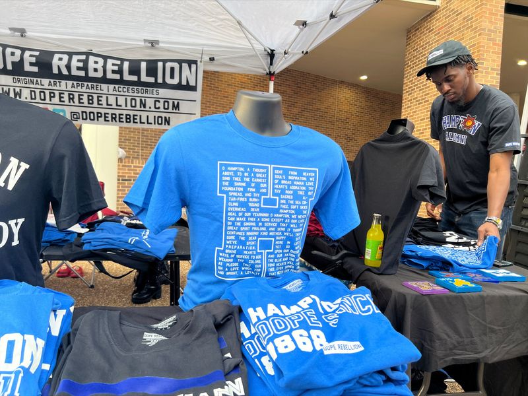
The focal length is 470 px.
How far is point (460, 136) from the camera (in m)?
2.230
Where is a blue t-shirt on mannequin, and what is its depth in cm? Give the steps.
Location: (243, 192)
Opposite edges: (140, 218), (348, 168)
Apparent size = sqrt((348 - 140)**2 + (218 - 168)**2) = 214 px
Real size ~ 65.2 cm
Depth = focal length * real size / apparent size = 470 * 65.2 / 214 = 143.2 cm
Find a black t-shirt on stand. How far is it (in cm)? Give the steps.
Location: (391, 194)
Opposite edges: (354, 281), (411, 134)
Apparent size = sqrt((411 - 354)**2 + (281 - 134)**2) = 158 px
Real size ~ 62.3 cm
Depth = focal length * real size / apparent size = 470 * 62.3 / 158 = 185.3 cm
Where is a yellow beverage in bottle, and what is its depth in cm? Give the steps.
Location: (374, 243)
Opposite edges: (372, 266), (377, 213)
Apparent size = sqrt((377 - 372)**2 + (266 - 213)**2) = 53 px
Real size ~ 21.1 cm
Depth = focal length * real size / apparent size = 470 * 21.1 / 53 = 187.1 cm
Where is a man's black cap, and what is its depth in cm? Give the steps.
Location: (444, 54)
Opposite edges: (416, 74), (463, 44)
Apparent size = sqrt((463 - 416)**2 + (74 - 44)**2) = 56 px
Real size ~ 23.9 cm
Depth = focal length * real size / apparent size = 470 * 23.9 / 56 = 200.6 cm
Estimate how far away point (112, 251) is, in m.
2.452
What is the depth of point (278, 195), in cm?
144.6
